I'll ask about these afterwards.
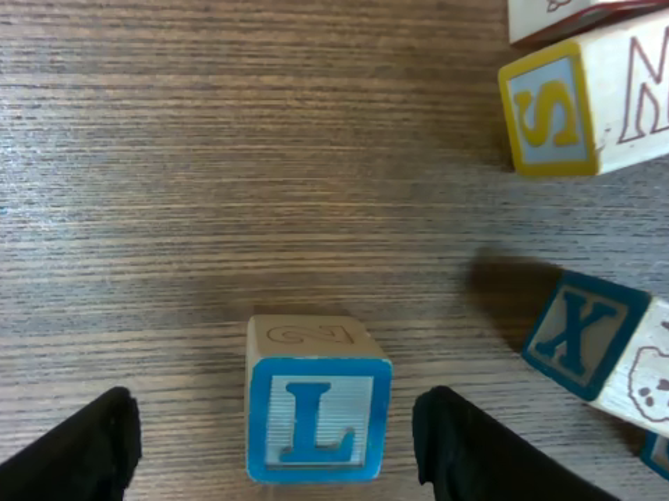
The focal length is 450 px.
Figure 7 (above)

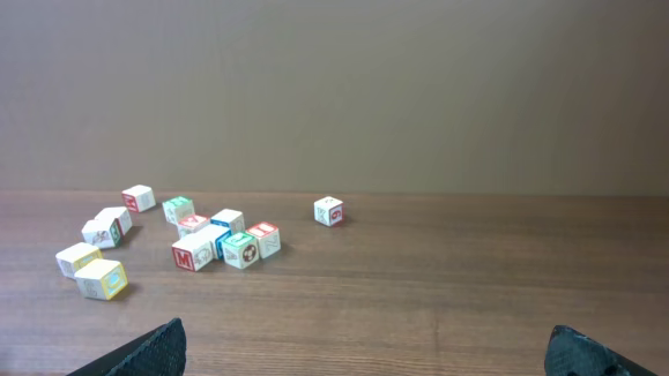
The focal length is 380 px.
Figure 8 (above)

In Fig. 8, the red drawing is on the left.
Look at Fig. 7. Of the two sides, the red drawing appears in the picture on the right.
